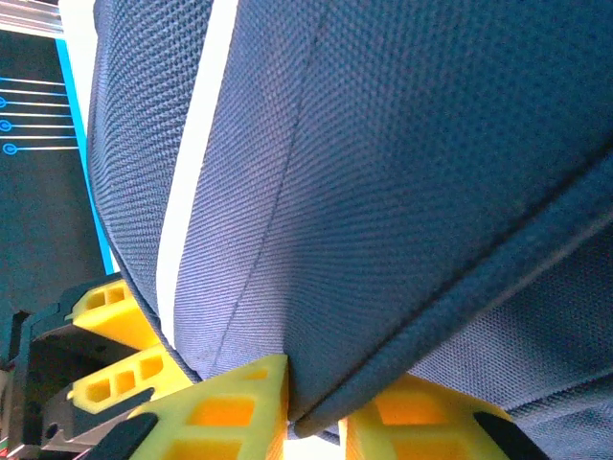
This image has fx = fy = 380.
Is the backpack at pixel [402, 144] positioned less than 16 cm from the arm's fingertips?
yep
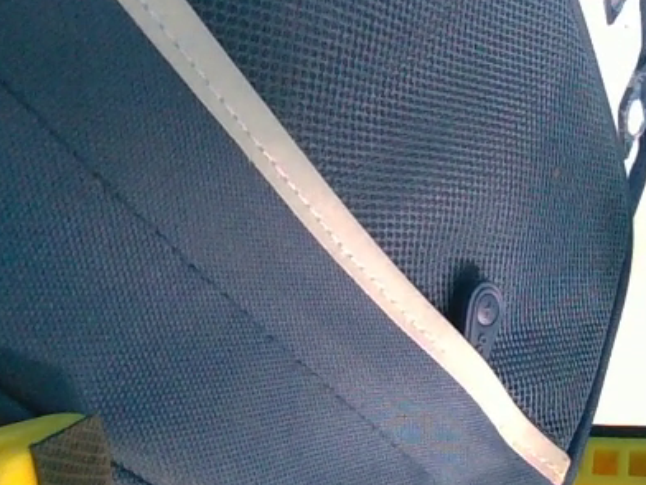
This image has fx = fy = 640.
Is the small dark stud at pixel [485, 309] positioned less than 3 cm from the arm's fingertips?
nope
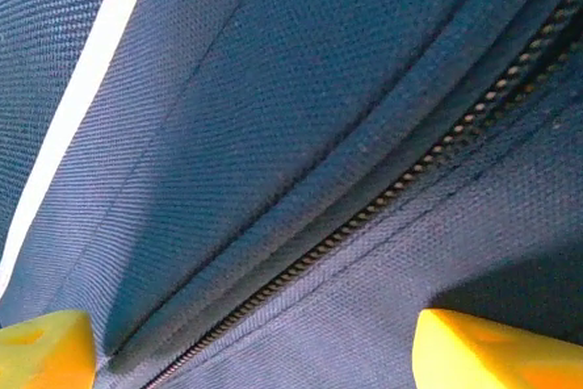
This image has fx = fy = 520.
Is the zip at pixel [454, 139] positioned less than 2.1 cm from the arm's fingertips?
nope
